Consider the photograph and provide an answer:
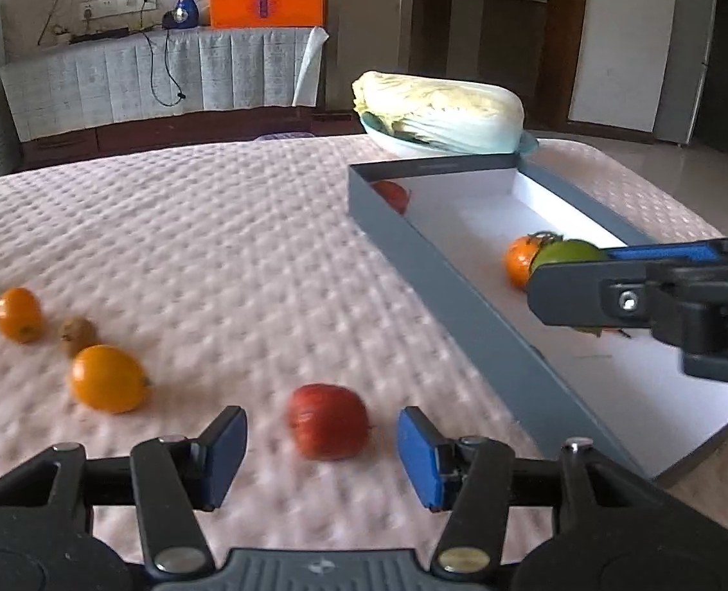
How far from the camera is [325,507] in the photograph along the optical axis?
177mm

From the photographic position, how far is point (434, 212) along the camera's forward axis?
1.267 ft

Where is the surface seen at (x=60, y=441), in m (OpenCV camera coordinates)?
(-0.140, 0.068, 0.183)

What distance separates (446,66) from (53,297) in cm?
356.5

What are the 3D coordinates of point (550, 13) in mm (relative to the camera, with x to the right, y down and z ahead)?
(1108, -1614, 2267)

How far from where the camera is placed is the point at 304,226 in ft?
1.189

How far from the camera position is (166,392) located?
218mm

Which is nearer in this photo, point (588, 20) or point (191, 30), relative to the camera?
point (191, 30)

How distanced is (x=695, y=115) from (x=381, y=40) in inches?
97.78

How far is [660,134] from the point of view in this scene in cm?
274.2

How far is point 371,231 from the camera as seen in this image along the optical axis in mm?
344

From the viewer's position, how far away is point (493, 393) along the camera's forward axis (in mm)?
234

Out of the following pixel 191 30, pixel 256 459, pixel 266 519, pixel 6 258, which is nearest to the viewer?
pixel 266 519

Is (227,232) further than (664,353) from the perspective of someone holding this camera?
Yes

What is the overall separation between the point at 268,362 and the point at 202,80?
1.602 meters

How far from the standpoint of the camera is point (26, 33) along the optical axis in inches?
57.71

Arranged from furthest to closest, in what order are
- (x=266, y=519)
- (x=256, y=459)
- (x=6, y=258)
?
(x=6, y=258) → (x=256, y=459) → (x=266, y=519)

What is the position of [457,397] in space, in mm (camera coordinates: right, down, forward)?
(46, 50, 231)

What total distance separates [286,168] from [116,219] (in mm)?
174

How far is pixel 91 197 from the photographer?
1.284 feet

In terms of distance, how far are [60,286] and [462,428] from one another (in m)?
0.270

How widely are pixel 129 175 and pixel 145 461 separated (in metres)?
0.422

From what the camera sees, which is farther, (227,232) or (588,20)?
(588,20)
